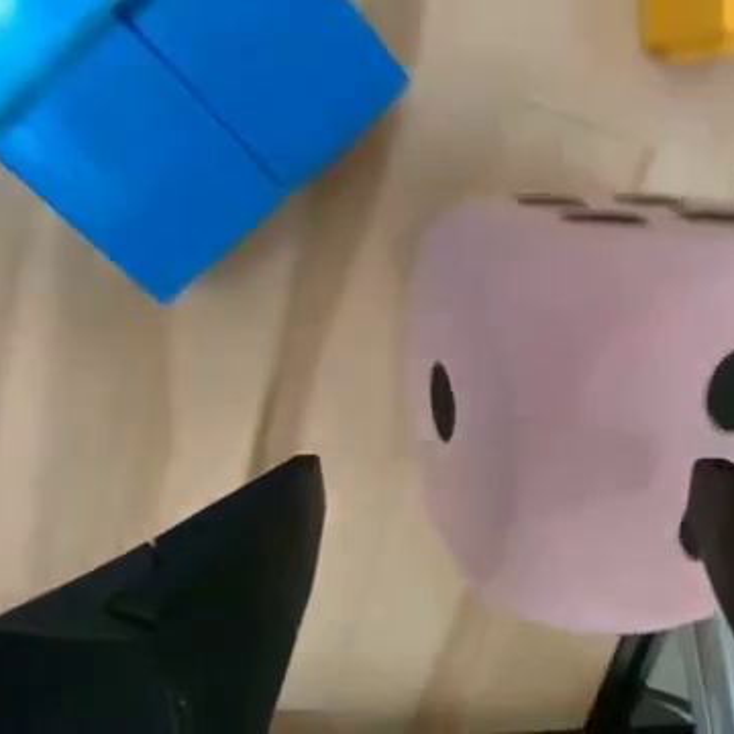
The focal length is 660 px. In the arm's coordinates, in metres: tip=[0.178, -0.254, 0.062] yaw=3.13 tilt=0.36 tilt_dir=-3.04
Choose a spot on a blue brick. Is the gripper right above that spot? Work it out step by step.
Blue brick: at (145, 102)
Where the gripper would land: (464, 433)
Gap right in the picture: about -0.052 m
Gap up in the picture: about 0.061 m
Picture right, in the arm's axes = (cos(yaw), sin(yaw)) = (cos(3.13), sin(3.13)) = (-1.000, 0.012)
Picture up, in the arm's axes = (-sin(yaw), cos(yaw)) = (-0.012, -1.000)
Move = gap right * picture right + gap up * picture up = -0.052 * (-1.000, 0.012) + 0.061 * (-0.012, -1.000) = (0.051, -0.062) m
New position = tip + move = (0.178, -0.254) + (0.051, -0.062) = (0.229, -0.316) m
Distance to move = sqrt(0.051^2 + (-0.062)^2) = 0.080 m
Lined up (within 0.02 m)? 0.080 >= 0.02, so no
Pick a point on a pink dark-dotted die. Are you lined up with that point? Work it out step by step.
Pink dark-dotted die: at (637, 408)
Where the gripper would land: (464, 433)
Gap right in the picture: about 0.024 m
Gap up in the picture: about 0.009 m
Picture right, in the arm's axes = (cos(yaw), sin(yaw)) = (cos(3.13), sin(3.13)) = (-1.000, 0.012)
Picture up, in the arm's axes = (-sin(yaw), cos(yaw)) = (-0.012, -1.000)
Move = gap right * picture right + gap up * picture up = 0.024 * (-1.000, 0.012) + 0.009 * (-0.012, -1.000) = (-0.024, -0.009) m
New position = tip + move = (0.178, -0.254) + (-0.024, -0.009) = (0.154, -0.263) m
Distance to move = sqrt((-0.024)^2 + (-0.009)^2) = 0.026 m
Lined up (within 0.02 m)? 0.026 >= 0.02, so no
